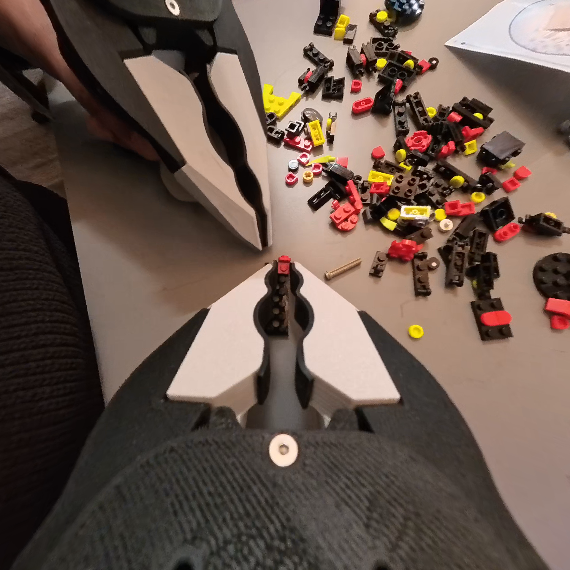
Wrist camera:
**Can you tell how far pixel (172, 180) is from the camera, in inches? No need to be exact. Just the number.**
6

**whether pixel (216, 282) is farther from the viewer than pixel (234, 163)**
yes

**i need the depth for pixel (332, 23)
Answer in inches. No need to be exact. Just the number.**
8

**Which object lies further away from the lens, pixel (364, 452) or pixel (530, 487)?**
pixel (530, 487)

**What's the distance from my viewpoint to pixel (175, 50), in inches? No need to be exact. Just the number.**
5

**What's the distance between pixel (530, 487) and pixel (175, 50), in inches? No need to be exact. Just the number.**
11

